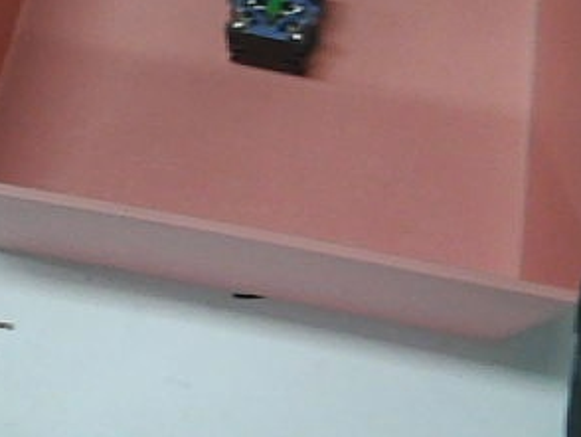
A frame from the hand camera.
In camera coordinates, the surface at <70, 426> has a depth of 35.9 cm.
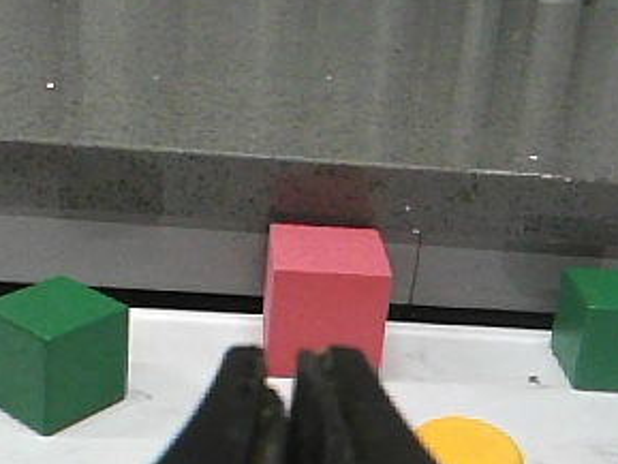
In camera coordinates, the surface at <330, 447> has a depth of 10.1 cm.
